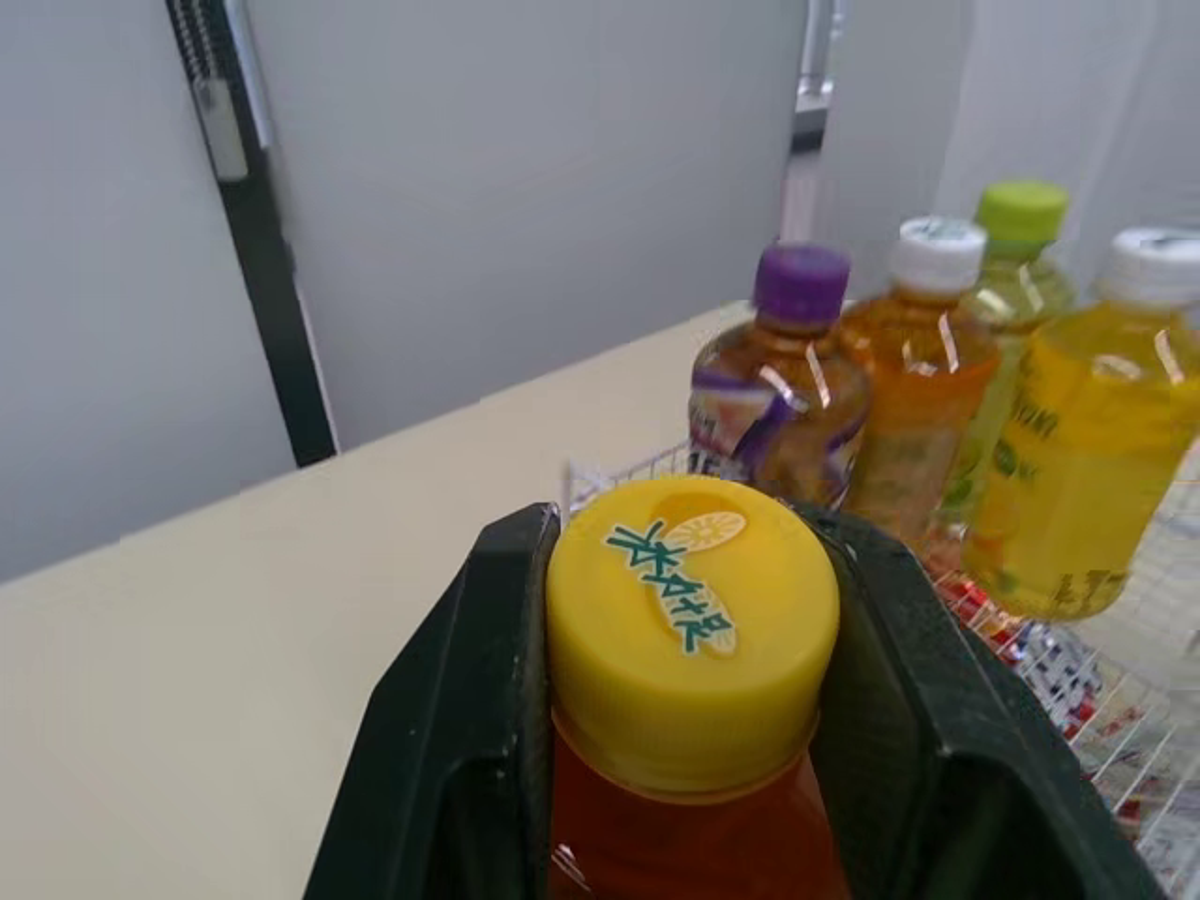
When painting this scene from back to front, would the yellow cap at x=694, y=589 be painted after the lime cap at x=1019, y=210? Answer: Yes.
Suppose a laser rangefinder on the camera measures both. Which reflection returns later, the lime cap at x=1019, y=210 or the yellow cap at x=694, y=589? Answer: The lime cap.
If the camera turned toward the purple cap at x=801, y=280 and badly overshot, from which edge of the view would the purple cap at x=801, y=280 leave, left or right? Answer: Left.
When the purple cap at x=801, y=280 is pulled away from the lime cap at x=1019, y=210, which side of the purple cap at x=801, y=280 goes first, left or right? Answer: Left.
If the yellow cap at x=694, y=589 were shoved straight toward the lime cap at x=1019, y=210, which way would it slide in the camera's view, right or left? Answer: Right.
